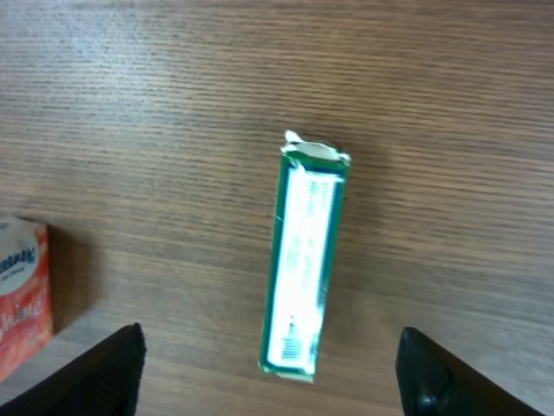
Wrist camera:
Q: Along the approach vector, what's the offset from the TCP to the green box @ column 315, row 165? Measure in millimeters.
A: about 52 millimeters
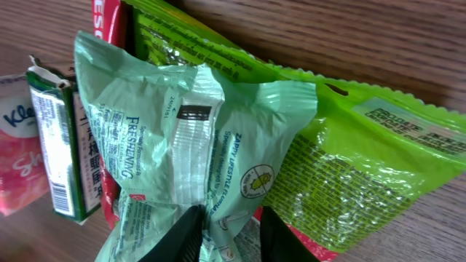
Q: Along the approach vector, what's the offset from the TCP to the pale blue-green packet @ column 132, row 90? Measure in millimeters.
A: about 12 millimeters
